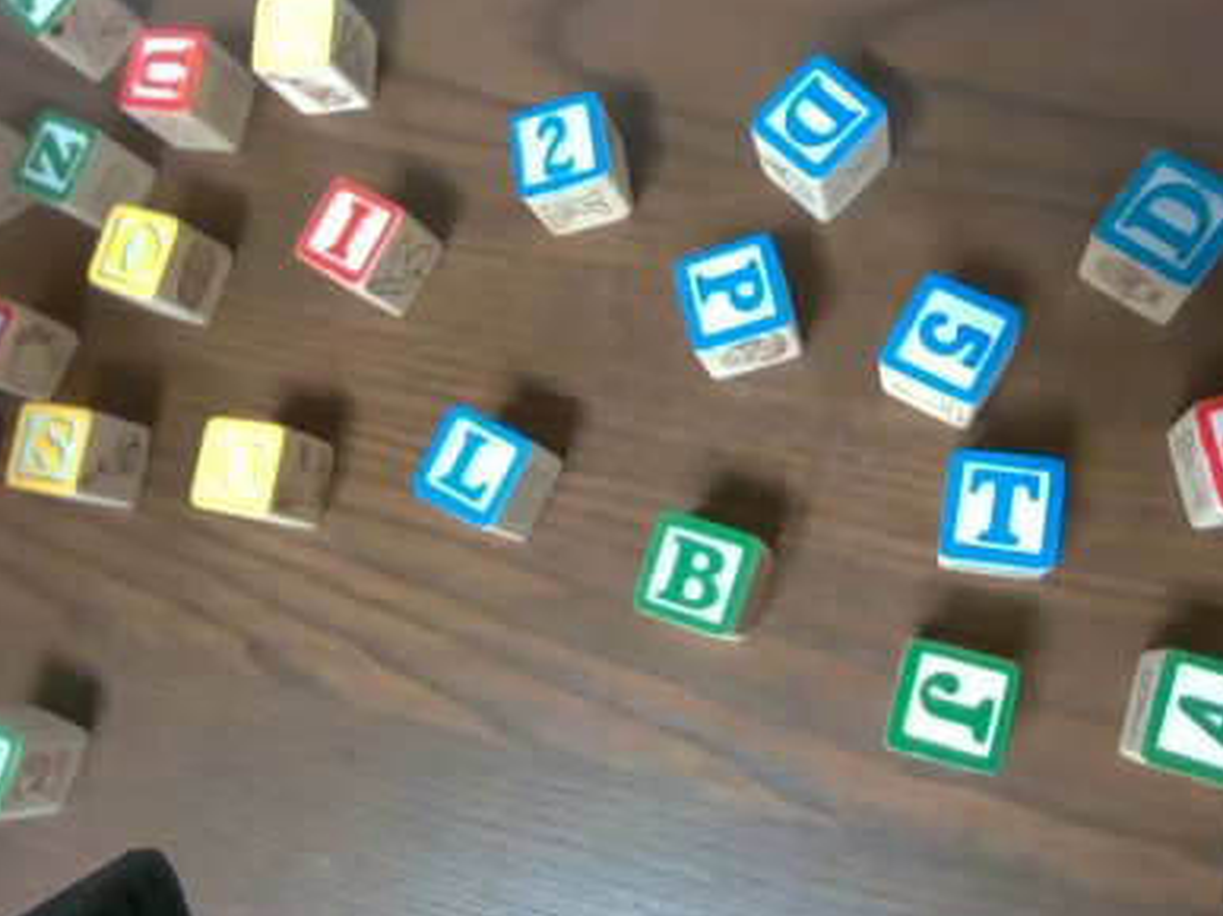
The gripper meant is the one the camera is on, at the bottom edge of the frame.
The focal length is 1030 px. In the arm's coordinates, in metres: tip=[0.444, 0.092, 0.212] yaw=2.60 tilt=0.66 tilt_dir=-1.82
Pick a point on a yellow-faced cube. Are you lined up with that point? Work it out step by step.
Yellow-faced cube: pixel (264, 467)
Where the gripper would land, going straight down: (837, 790)
Offset right in the picture ≈ -0.176 m
Offset up in the picture ≈ 0.098 m
Picture right, in the arm's axes = (cos(yaw), sin(yaw)) = (cos(2.60), sin(2.60)) = (-0.857, 0.516)
Picture up, in the arm's axes = (-sin(yaw), cos(yaw)) = (-0.516, -0.857)
Move = offset right × picture right + offset up × picture up = -0.176 × (-0.857, 0.516) + 0.098 × (-0.516, -0.857) = (0.100, -0.175) m
Goal = tip + move = (0.444, 0.092) + (0.100, -0.175) = (0.544, -0.083) m
Distance to move = √(0.100² + (-0.175)²) = 0.202 m
Lined up (within 0.02 m)? 0.202 ≥ 0.02, so no
